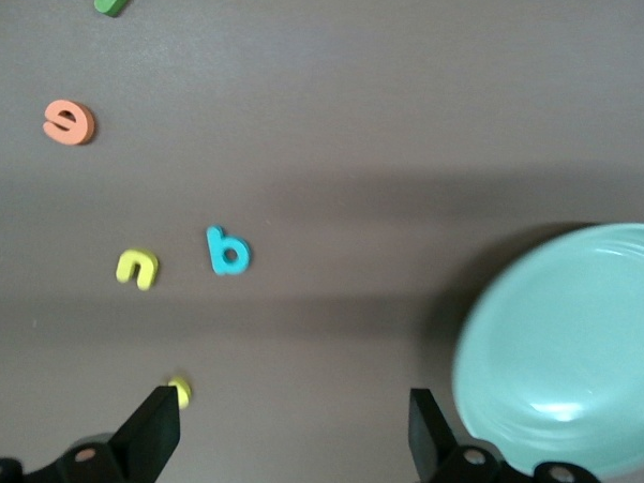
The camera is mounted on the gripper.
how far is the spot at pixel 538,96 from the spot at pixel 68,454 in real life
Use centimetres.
28.5 cm.
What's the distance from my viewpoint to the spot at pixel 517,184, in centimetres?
26.8 cm.
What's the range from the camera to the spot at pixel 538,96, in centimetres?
25.2 cm.
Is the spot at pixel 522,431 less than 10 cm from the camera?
No.
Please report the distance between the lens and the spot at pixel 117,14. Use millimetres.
240 mm.
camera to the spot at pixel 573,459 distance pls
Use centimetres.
31.2 cm.
